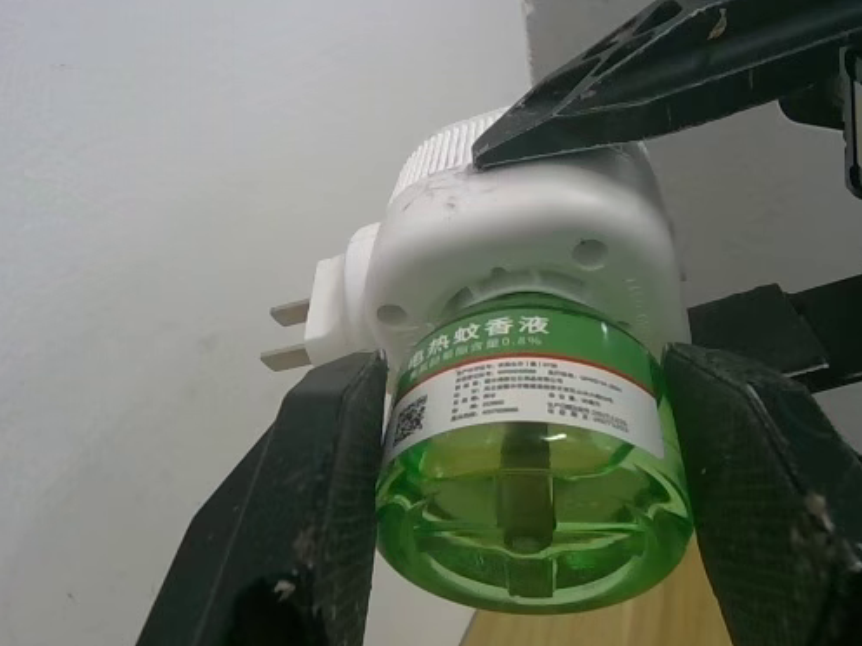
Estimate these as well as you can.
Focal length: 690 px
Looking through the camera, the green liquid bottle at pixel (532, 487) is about 8.2cm away.
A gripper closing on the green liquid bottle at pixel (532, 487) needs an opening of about 3.6cm.
